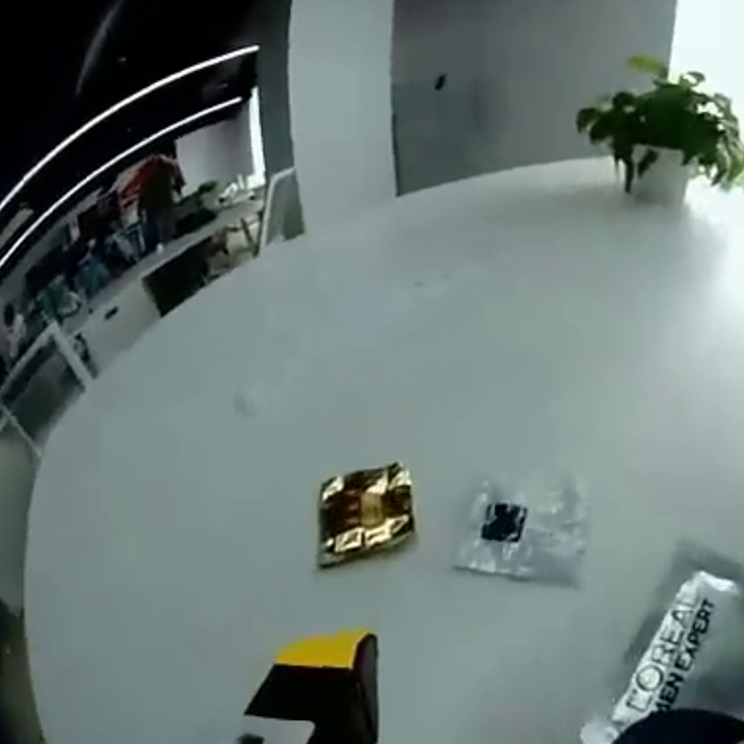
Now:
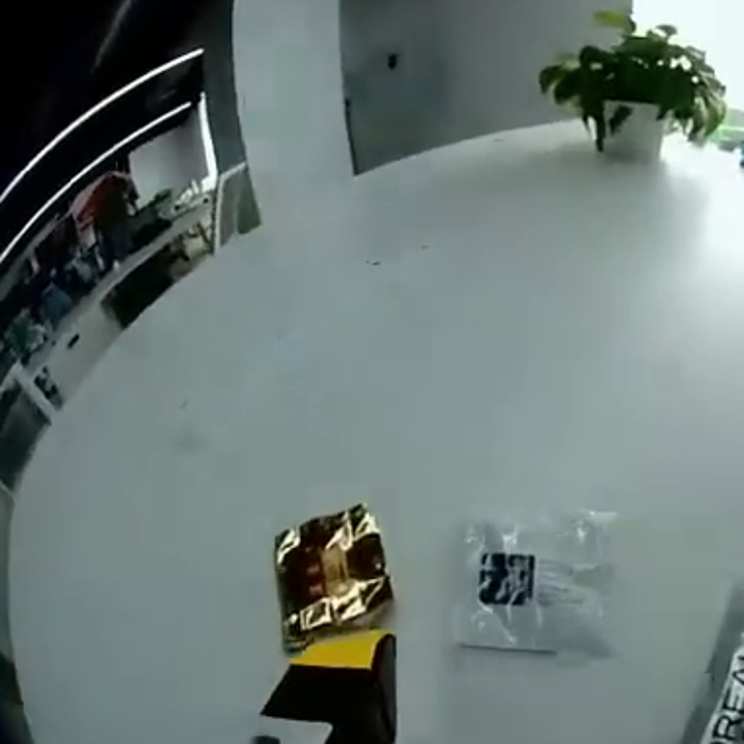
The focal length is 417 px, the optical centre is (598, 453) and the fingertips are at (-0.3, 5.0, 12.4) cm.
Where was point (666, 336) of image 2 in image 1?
[664, 357]
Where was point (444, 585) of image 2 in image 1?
[457, 524]
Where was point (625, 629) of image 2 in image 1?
[589, 567]
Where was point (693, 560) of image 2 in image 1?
[651, 523]
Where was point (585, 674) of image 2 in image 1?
[555, 597]
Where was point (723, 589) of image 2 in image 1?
[669, 547]
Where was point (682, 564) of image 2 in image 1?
[641, 525]
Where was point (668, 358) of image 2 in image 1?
[663, 374]
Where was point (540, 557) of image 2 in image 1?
[532, 509]
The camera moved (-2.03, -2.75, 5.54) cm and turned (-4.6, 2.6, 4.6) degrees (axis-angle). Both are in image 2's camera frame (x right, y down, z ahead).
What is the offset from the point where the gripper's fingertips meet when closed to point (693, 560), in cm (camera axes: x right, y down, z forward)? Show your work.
In image 1: (651, 523)
Lens distortion: small
Without the rotation = (651, 523) rotated by (4.6, -2.6, -4.6) degrees = (635, 485)
Disparity in y = 485 - 560 = -75 px
Pixels from centre = 485 - 453 = 32 px
Depth = (focal length * move down - pixels from centre * move ahead) / disparity = (417 * (-2.75) - 32 * 5.54) / (-75) = (-1146.75 - 177.28) / (-75) = -1324.03 / (-75) = 17.7 cm
Right of the camera ~ 4.2 cm
Down from the camera ~ 4.7 cm
From the fingertips = (right, down, depth) - fingertips = (4.2, 4.7, 17.7) - (-0.3, 5.0, 12.4) = (4.5, -0.3, 5.3) cm
Between the fingers? no
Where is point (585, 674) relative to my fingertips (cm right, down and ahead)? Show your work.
In image 1: (555, 597)
Lens distortion: too large to triangulate
Estimated depth ~ 14.2 cm
Right of the camera ~ -0.5 cm
Down from the camera ~ 8.4 cm
From the fingertips = (right, down, depth) - fingertips = (-0.5, 8.4, 14.2) - (-0.3, 5.0, 12.4) = (-0.2, 3.4, 1.8) cm
Between the fingers? no
